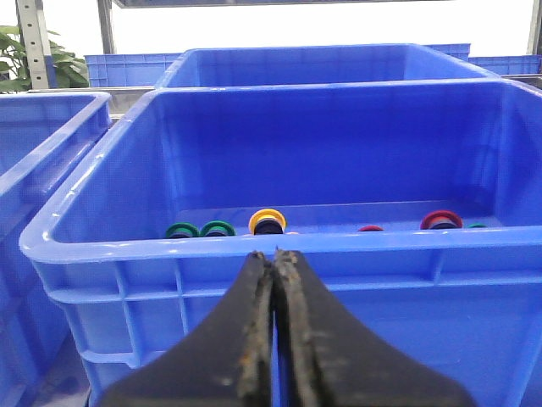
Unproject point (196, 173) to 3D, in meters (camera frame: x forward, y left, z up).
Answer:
(0.517, 0.094, 0.016)

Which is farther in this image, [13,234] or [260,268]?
[13,234]

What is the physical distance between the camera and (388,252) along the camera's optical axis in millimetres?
212

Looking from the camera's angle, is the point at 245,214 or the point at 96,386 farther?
the point at 245,214

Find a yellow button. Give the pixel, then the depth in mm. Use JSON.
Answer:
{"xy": [267, 220], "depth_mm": 421}

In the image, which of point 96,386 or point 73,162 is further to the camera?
point 73,162

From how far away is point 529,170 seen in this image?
1.484 ft

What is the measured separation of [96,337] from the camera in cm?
23.1

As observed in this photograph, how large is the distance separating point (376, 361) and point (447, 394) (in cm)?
1.2

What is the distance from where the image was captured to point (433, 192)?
550 millimetres

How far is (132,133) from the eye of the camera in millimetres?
373

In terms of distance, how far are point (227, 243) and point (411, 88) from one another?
36.1 cm

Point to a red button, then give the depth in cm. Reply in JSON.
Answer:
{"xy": [439, 217], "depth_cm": 41.8}

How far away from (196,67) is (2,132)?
0.347 m

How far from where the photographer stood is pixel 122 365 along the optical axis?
0.789 feet

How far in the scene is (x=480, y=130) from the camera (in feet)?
1.682

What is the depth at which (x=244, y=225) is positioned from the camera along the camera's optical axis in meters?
0.509

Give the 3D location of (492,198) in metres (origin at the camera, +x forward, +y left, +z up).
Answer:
(0.523, -0.274, -0.016)

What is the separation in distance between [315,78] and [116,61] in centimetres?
80.7
